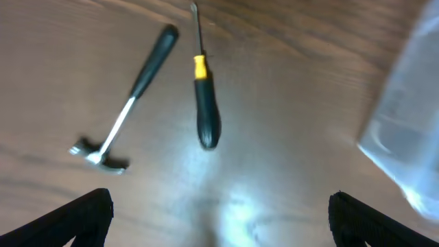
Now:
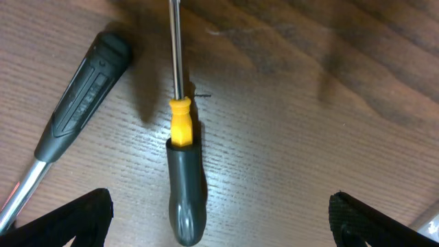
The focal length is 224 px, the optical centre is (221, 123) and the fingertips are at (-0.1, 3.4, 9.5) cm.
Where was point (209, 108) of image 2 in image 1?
[214, 62]
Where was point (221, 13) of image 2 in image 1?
[214, 14]
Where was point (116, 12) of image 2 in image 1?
[169, 20]
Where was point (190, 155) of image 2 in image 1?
[205, 83]
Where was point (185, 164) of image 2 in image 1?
[203, 88]
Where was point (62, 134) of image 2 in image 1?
[144, 79]
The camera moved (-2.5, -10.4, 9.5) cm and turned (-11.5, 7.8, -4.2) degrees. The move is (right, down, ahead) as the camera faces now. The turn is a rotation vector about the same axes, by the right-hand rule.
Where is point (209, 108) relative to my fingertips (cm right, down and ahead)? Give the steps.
Same point in image 1: (214, 62)
Lens distortion: small
With the camera's turn undone = (214, 62) rotated by (11.5, -7.8, 4.2) degrees = (188, 7)
Shift in y = 7 - 108 = -101 px
Pixels from centre = 7 - 123 = -116 px
Depth = (focal length · move down - pixels from centre · move ahead) / shift = (224 · (-10.4) - (-116) · 9.5) / (-101) = (-2329.6 - (-1102)) / (-101) = -1227.6 / (-101) = 12.2 cm
Right of the camera = (x - centre x) · depth / focal length = (209 - 221) · 12.2 / 224 = -0.7 cm
Down from the camera = (y - centre y) · depth / focal length = (108 - 123) · 12.2 / 224 = -0.8 cm
Offset = (right, down, depth) - fingertips = (-0.7, -0.8, 12.2) - (-0.1, 3.4, 9.5) = (-0.6, -4.2, 2.7) cm
Between the fingers? no
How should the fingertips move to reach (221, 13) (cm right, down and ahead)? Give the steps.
Same point in image 1: (214, 14)
Lens distortion: small
With the camera's turn undone = (214, 14) rotated by (11.5, -7.8, 4.2) degrees = (191, -52)
Shift in y = -52 - 13 = -65 px
Pixels from centre = -52 - 123 = -175 px
Depth = (focal length · move down - pixels from centre · move ahead) / shift = (224 · (-10.4) - (-175) · 9.5) / (-65) = (-2329.6 - (-1662.5)) / (-65) = -667.1 / (-65) = 10.3 cm
Right of the camera = (x - centre x) · depth / focal length = (221 - 221) · 10.3 / 224 = 0.0 cm
Down from the camera = (y - centre y) · depth / focal length = (13 - 123) · 10.3 / 224 = -5.1 cm
Offset = (right, down, depth) - fingertips = (0.0, -5.1, 10.3) - (-0.1, 3.4, 9.5) = (0.1, -8.5, 0.8) cm
Between the fingers? no
